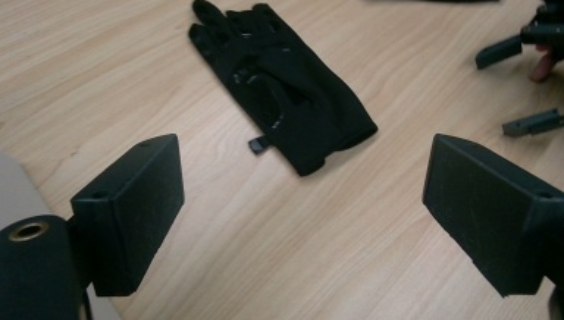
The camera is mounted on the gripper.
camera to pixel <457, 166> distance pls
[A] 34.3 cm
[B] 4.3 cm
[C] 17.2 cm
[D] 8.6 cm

[D] 8.6 cm

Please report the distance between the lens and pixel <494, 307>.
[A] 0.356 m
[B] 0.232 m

[B] 0.232 m

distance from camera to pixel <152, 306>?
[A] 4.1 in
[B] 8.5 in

[B] 8.5 in

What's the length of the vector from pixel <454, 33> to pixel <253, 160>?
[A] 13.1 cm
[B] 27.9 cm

[B] 27.9 cm

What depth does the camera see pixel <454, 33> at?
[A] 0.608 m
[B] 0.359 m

[B] 0.359 m

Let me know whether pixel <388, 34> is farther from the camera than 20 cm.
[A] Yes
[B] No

[A] Yes

